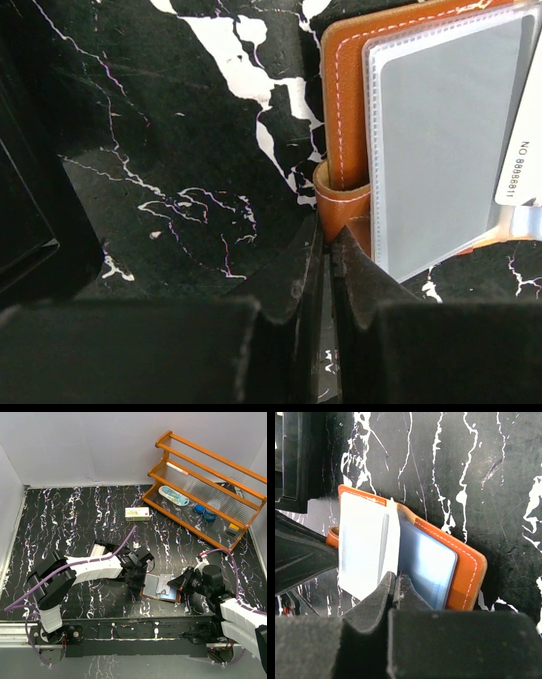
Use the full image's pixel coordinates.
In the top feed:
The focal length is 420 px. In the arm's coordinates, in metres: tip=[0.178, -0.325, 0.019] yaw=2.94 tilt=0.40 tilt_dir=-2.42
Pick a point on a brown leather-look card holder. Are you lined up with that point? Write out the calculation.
Brown leather-look card holder: pixel (346, 104)
Where the gripper would land: (324, 221)
Error right in the picture ~ 0.003 m
Error up in the picture ~ 0.052 m
Picture right, in the arm's axes = (cos(yaw), sin(yaw)) = (cos(2.94), sin(2.94)) = (-0.980, 0.200)
Picture up, in the arm's axes = (-sin(yaw), cos(yaw)) = (-0.200, -0.980)
Move = error right * picture right + error up * picture up = 0.003 * (-0.980, 0.200) + 0.052 * (-0.200, -0.980) = (-0.013, -0.050) m
Target = tip + move = (0.178, -0.325) + (-0.013, -0.050) = (0.165, -0.375) m
Distance to move = sqrt((-0.013)**2 + (-0.050)**2) = 0.052 m
Lined up (within 0.02 m)? 0.052 >= 0.02, so no
